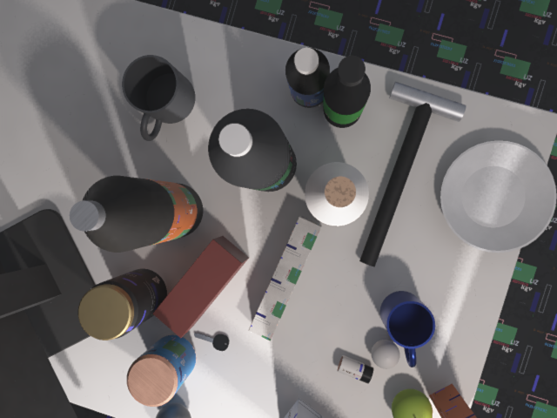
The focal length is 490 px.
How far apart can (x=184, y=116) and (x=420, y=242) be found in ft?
1.37

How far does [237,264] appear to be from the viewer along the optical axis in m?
0.71

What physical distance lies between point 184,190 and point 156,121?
12.7 centimetres

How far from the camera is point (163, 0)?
170.7cm

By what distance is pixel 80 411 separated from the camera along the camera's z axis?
1.75 meters

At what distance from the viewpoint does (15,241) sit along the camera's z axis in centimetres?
81.0

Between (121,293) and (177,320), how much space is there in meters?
0.11

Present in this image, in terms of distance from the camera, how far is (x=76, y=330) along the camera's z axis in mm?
803

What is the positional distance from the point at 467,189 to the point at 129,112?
0.55 metres

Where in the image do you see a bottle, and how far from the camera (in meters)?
(346, 92), 0.588 meters

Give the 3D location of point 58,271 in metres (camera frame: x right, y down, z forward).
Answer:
(-0.358, 0.101, 0.804)

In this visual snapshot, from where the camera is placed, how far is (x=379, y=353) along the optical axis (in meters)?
0.73

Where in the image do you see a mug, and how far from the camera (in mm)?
(156,91), 792 mm

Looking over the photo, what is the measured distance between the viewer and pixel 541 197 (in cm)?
73.3

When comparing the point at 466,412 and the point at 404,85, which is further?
the point at 404,85

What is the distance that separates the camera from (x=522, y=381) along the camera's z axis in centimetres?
162.2

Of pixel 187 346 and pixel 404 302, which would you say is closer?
pixel 404 302

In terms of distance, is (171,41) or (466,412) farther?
(171,41)

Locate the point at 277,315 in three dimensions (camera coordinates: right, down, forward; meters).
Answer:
(-0.002, 0.160, 0.740)

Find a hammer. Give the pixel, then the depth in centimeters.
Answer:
(406, 158), 73.8 centimeters
